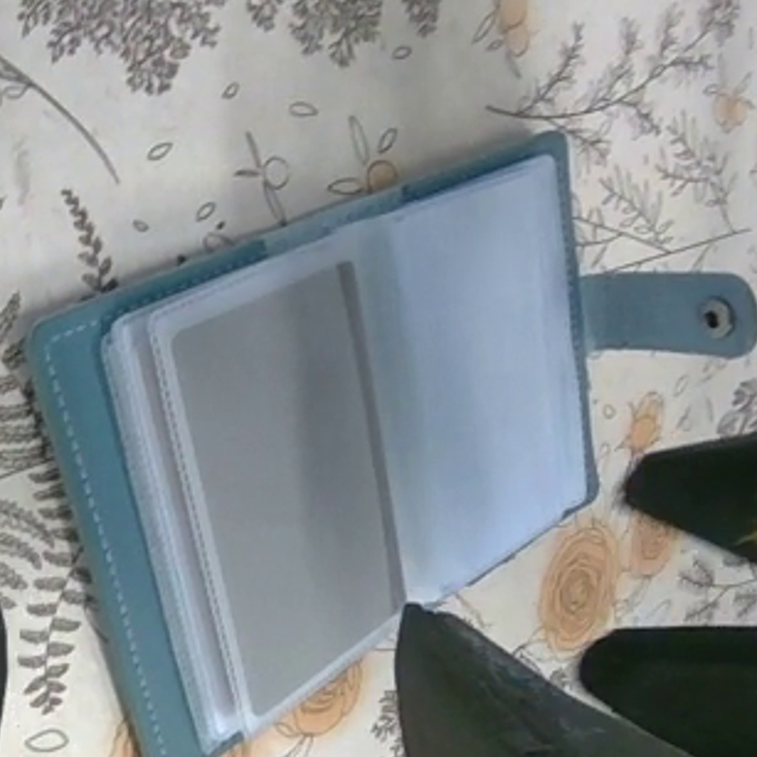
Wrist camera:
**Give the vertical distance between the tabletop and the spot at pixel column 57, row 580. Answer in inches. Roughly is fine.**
0 in

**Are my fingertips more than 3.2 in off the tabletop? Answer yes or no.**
No

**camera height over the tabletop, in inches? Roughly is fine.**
7 in

